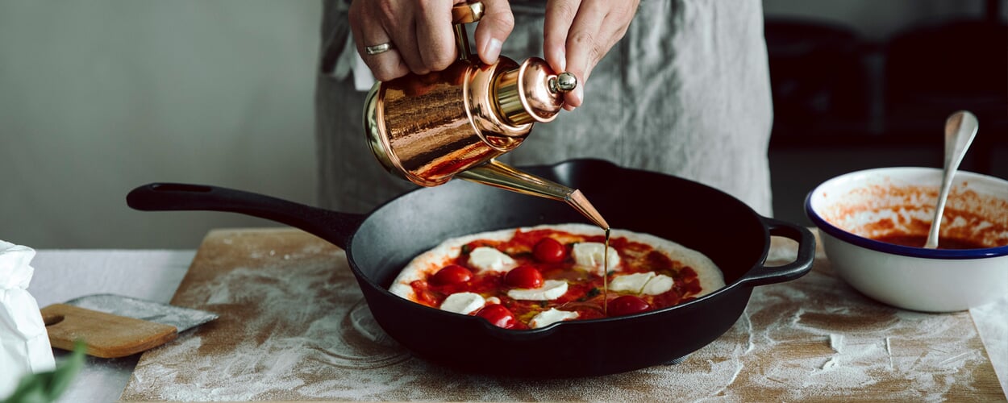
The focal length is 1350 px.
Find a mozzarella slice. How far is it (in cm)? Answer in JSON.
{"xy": [540, 292], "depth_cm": 97.1}
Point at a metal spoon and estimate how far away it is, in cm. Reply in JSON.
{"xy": [952, 158], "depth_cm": 100.7}
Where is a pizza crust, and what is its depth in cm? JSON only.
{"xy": [456, 245], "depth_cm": 106.1}
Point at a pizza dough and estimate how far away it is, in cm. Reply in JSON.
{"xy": [556, 287], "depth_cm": 97.7}
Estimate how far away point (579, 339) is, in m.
0.822
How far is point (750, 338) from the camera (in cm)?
93.0
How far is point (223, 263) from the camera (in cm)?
107.8
